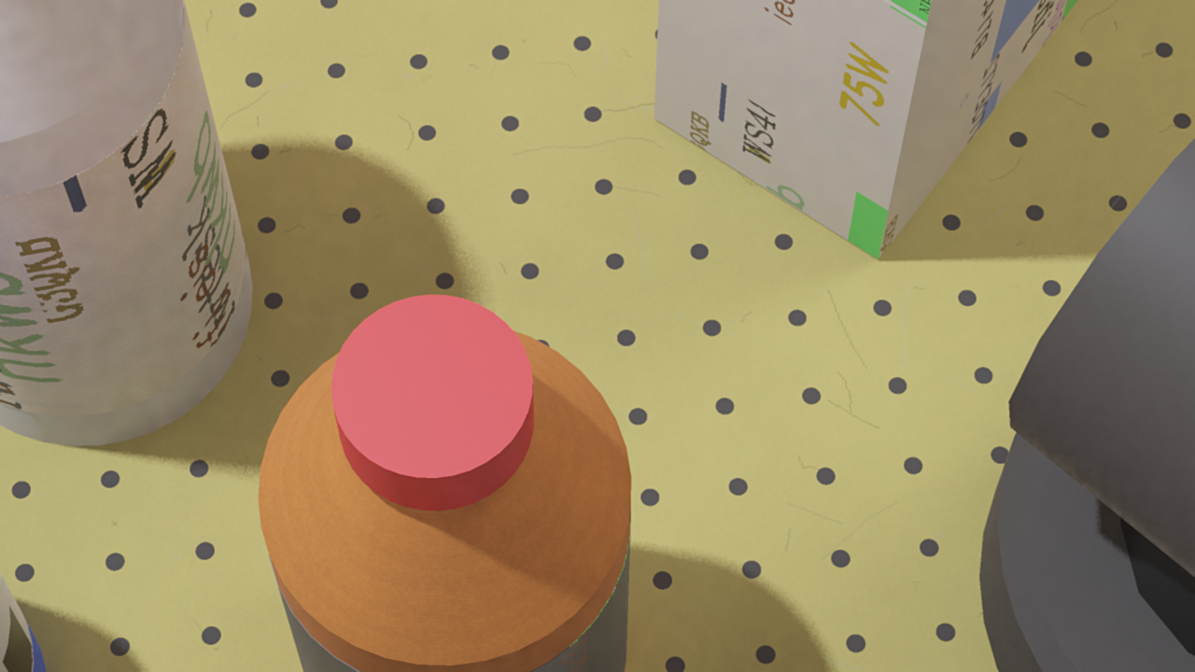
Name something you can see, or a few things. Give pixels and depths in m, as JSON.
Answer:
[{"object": "bottle", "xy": [449, 502], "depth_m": 0.412}]

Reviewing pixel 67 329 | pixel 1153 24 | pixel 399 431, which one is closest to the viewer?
pixel 399 431

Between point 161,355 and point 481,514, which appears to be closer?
point 481,514

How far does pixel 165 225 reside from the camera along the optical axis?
49.0 centimetres

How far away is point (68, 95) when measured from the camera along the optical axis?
1.441 feet

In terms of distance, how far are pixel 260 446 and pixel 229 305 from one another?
30mm

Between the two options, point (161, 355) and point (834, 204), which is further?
point (834, 204)

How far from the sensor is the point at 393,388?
0.409 meters

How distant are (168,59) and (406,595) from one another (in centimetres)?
10.2

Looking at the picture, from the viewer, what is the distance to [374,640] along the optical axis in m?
0.432

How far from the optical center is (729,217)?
1.871ft

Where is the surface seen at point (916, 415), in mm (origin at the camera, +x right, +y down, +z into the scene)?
(64, 16, 551)

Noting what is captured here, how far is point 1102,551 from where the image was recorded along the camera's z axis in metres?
0.501

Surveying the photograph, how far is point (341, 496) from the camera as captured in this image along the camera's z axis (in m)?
0.424

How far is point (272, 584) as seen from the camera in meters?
0.535

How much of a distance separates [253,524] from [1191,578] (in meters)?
0.183

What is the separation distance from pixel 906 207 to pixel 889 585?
0.259 ft

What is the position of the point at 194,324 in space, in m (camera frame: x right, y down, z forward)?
(-0.077, -0.002, 0.527)
